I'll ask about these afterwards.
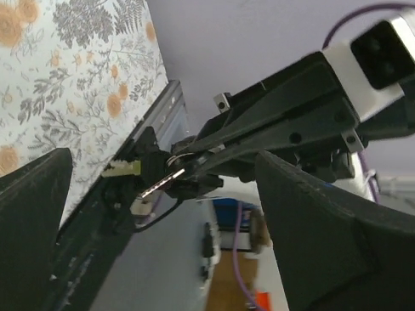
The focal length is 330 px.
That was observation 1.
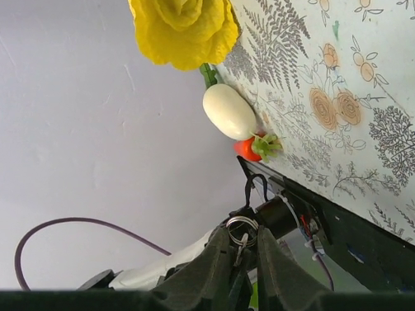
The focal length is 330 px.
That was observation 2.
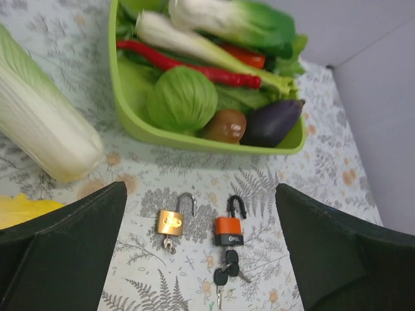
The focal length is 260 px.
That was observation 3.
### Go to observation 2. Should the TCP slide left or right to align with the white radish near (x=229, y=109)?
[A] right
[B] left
B

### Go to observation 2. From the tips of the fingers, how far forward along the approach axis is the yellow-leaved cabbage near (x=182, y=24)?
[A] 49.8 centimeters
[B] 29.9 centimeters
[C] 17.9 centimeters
B

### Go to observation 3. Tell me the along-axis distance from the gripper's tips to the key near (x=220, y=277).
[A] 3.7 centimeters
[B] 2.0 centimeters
B

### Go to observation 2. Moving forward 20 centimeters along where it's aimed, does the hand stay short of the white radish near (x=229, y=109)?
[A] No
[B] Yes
B

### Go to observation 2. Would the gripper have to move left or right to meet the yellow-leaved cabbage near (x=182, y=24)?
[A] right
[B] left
B

